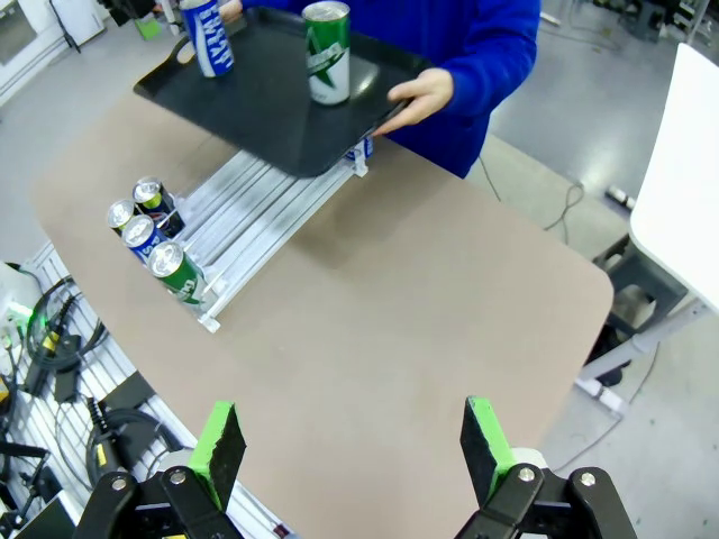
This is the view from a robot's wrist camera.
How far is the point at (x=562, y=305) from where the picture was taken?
583 millimeters.

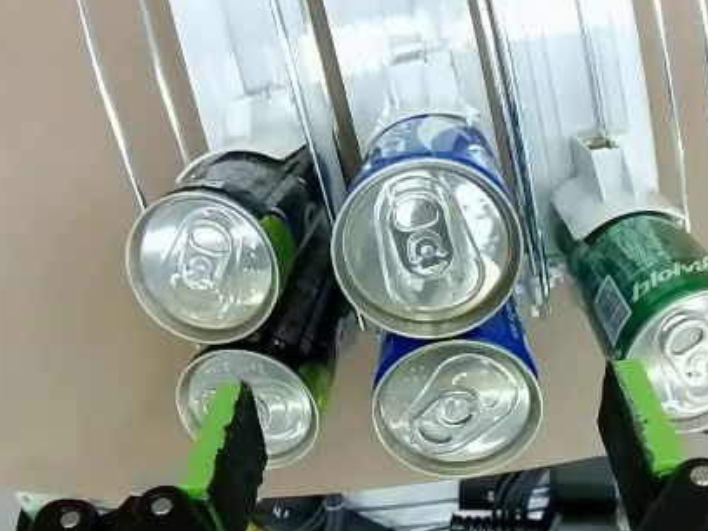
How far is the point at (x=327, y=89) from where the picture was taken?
286 millimeters.

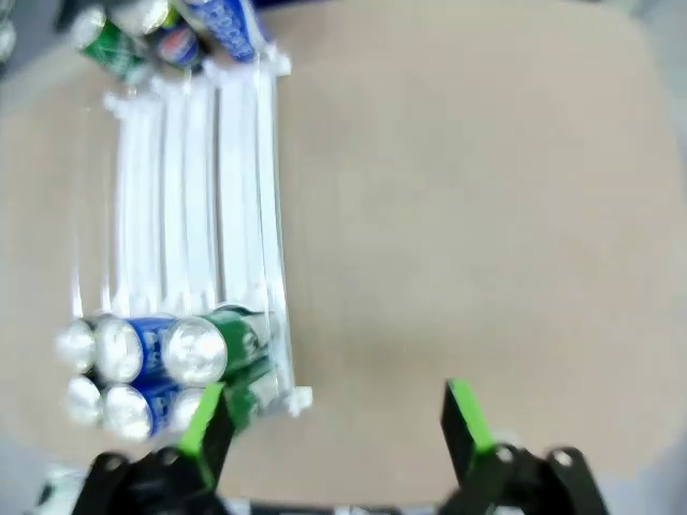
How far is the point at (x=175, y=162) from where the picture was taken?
416 millimeters.

